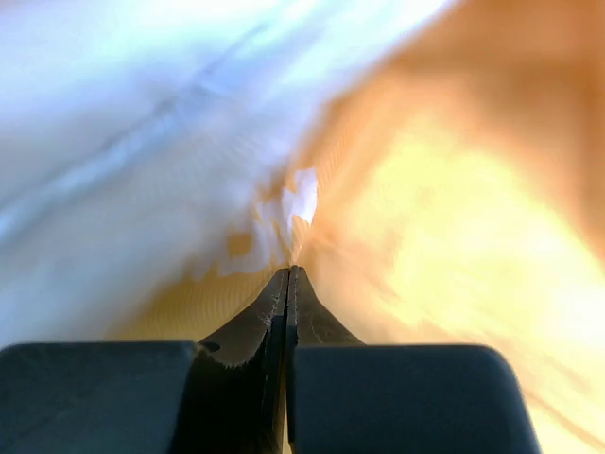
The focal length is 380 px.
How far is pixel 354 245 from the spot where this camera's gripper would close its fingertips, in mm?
29

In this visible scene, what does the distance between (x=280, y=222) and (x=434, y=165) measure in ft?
0.223

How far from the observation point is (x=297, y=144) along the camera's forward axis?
0.164m

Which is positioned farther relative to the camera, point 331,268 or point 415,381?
point 331,268

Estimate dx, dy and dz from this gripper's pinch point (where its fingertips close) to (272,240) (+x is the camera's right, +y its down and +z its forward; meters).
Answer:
(-0.008, -0.015, 0.008)

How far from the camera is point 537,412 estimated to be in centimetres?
13.2

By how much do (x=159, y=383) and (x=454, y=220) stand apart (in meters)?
0.138

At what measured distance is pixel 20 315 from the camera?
0.145 meters

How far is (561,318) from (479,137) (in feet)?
0.249

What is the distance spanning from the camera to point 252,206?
0.524 ft

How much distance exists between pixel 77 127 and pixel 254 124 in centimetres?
7.6

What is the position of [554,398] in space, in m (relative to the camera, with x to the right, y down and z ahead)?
(0.090, 0.061, 0.132)

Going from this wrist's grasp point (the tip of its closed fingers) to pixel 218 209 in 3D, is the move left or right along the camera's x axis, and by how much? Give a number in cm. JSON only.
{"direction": "left", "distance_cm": 3.1}

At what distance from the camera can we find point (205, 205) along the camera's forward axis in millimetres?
160

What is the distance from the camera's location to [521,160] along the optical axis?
0.148m

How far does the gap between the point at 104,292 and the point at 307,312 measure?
0.097m

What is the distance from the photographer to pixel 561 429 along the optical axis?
5.12 inches

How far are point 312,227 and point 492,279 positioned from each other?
0.073 m

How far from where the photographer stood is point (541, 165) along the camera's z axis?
0.481 feet

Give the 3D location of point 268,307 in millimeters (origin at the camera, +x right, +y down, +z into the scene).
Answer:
(-10, 21, 103)

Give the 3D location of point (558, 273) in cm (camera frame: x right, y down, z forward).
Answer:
(9.6, 1.7, 14.0)

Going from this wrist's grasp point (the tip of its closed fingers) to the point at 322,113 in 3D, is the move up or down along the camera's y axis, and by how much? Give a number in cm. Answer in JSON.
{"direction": "up", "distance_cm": 7.0}

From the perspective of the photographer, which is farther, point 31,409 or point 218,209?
point 218,209

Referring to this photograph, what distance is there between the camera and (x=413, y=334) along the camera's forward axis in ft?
0.467

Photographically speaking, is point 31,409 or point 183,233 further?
point 183,233
